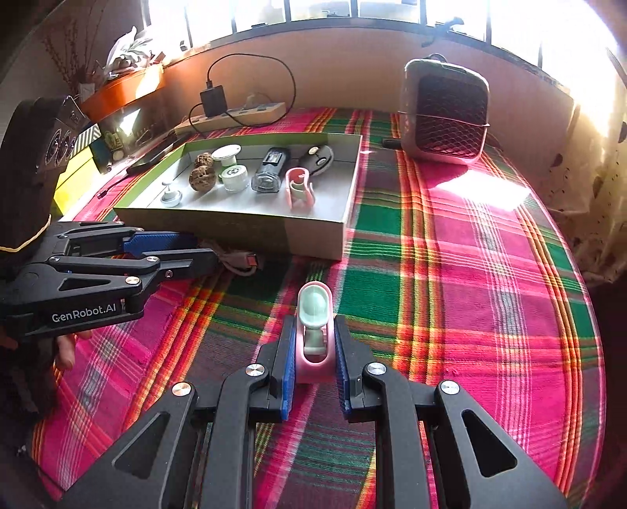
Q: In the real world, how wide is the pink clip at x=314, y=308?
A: about 0.7 inches
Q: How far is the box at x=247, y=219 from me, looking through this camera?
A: about 6.1 inches
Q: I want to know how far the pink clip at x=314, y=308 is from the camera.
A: about 4.4 inches
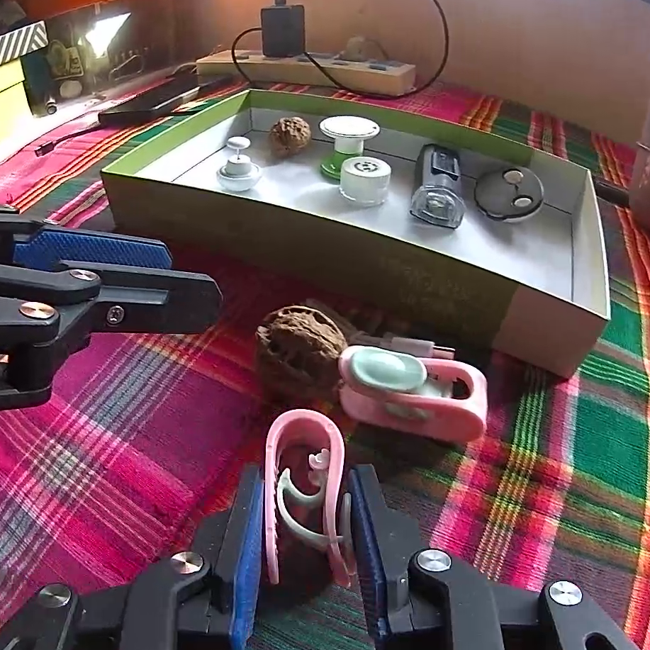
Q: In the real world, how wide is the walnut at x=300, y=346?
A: about 1.0 inches
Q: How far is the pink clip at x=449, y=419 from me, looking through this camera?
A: about 4.9 inches
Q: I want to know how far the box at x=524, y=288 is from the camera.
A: about 5.3 inches
